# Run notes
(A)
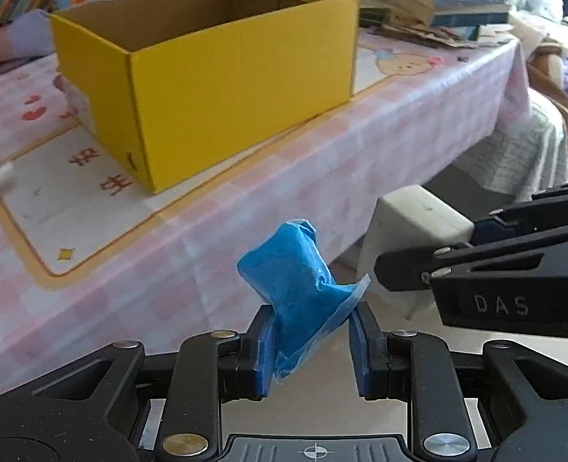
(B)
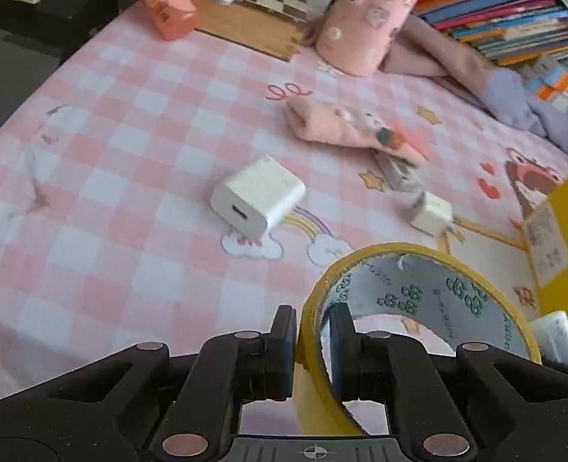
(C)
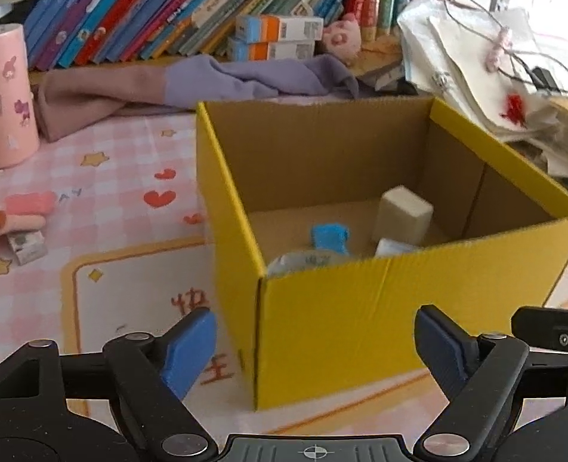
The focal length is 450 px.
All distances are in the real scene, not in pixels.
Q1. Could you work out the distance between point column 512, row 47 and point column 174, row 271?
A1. 26.0 inches.

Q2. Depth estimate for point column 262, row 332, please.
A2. 8.3 inches.

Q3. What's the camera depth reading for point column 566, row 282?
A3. 14.5 inches.

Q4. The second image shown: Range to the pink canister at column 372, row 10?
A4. 17.5 inches.

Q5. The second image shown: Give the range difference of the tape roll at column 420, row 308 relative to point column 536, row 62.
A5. -20.3 inches.

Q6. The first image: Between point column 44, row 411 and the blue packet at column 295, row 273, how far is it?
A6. 3.6 inches.

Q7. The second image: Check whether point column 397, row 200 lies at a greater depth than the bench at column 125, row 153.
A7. Yes.

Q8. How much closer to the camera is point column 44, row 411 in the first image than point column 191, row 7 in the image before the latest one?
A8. 12.5 inches.

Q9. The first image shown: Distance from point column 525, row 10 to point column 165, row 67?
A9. 93.9 inches.

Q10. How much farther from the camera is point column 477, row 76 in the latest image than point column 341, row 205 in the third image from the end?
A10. 5.4 inches.

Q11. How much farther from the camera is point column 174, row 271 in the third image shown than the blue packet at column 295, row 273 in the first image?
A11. 8.3 inches.

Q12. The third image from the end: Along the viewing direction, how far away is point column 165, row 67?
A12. 11.0 inches.

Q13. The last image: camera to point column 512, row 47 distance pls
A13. 25.5 inches.

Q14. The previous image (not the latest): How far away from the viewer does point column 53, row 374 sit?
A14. 7.5 inches.

